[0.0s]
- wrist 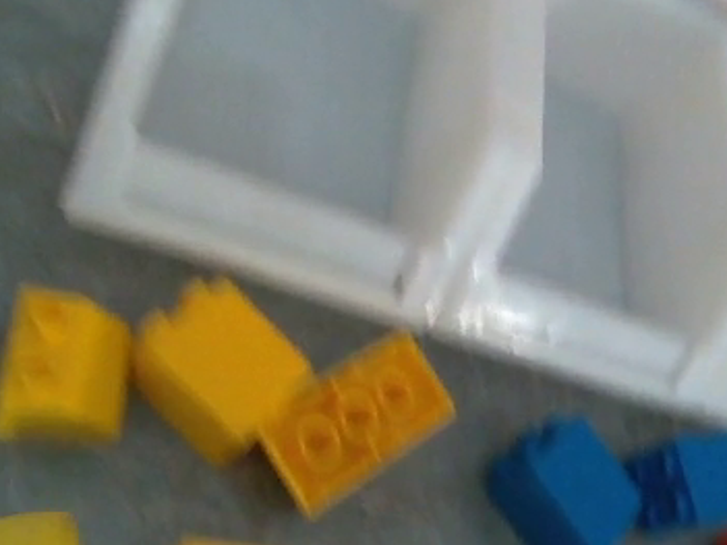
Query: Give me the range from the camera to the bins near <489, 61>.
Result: 28 cm
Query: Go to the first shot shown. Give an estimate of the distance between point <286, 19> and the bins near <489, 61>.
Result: 11 cm
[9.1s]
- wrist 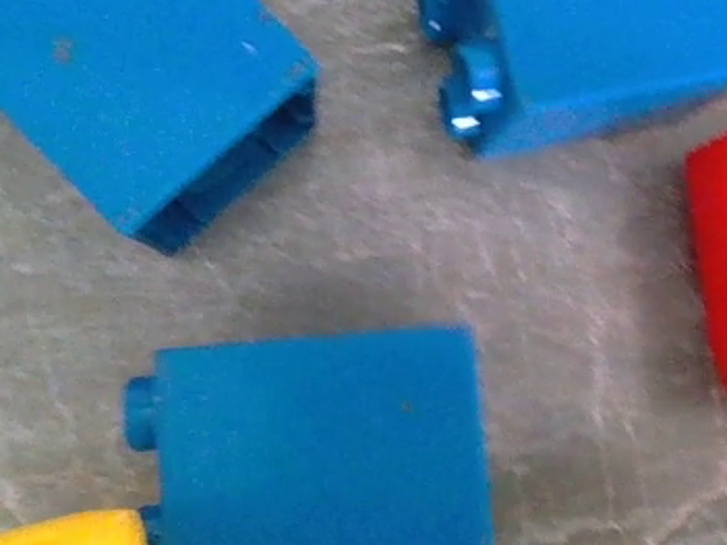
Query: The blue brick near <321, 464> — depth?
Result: 10 cm
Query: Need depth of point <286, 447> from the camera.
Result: 10 cm
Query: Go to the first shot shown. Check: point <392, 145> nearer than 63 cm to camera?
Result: Yes
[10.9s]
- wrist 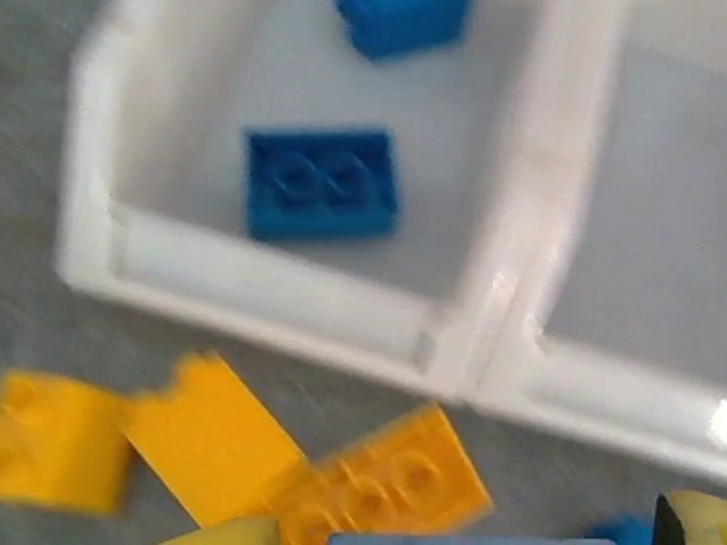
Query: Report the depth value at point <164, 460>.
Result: 22 cm
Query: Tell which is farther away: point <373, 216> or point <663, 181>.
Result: Point <663, 181>
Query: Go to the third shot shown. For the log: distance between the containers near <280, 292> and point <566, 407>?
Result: 9 cm
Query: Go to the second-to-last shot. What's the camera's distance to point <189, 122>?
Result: 10 cm
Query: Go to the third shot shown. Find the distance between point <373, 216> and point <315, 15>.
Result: 10 cm
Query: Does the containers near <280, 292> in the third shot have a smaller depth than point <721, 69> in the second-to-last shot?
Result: No
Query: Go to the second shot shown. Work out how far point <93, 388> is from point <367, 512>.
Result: 5 cm
